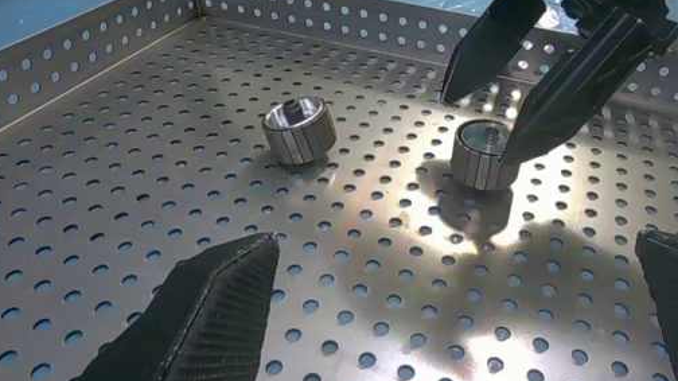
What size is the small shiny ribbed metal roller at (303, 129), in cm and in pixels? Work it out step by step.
Physical span: about 3.4 cm
Edges: (268, 143), (331, 119)
Span in the image = sqrt((331 - 268)^2 + (143 - 119)^2) = 67 px
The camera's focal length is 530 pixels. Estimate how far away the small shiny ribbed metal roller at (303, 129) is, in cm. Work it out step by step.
Depth = focal length * physical span / span in the image = 530 * 3.4 / 67 = 26.9 cm
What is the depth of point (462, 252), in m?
0.235
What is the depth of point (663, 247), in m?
0.093
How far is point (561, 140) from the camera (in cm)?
22.3
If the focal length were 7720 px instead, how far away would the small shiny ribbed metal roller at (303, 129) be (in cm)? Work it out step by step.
Depth = focal length * physical span / span in the image = 7720 * 3.4 / 67 = 391.8 cm
